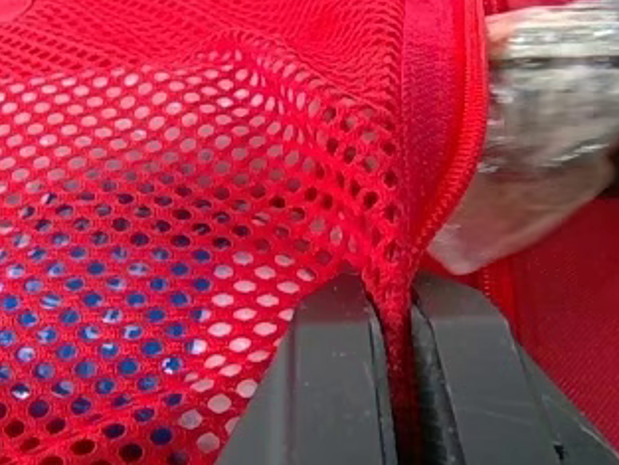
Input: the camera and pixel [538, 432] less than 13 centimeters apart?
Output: yes
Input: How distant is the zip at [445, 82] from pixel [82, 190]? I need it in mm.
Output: Approximately 58 millimeters.
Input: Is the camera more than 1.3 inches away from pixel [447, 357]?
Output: yes
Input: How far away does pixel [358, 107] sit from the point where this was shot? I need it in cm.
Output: It's roughly 10.8 centimeters from the lens.
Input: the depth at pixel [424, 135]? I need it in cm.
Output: About 10.6 centimeters.
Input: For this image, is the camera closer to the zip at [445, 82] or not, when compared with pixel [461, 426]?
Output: no
